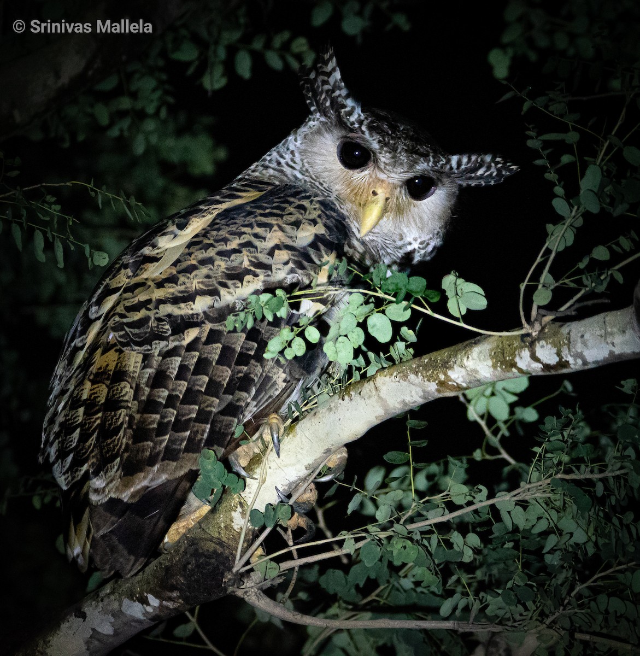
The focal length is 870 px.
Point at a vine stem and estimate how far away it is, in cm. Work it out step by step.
Pixel: (413, 307)
Endpoints: (295, 291), (525, 332)
Size in the image = sqrt((525 - 295)**2 + (332 - 291)**2) = 234 px
Physical size ~ 22.0 cm
Depth = focal length * physical size / size in the image = 870 * 22.0 / 234 = 81.8 cm
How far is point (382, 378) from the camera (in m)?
0.84
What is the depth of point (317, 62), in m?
1.10
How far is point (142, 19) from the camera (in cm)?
108.0
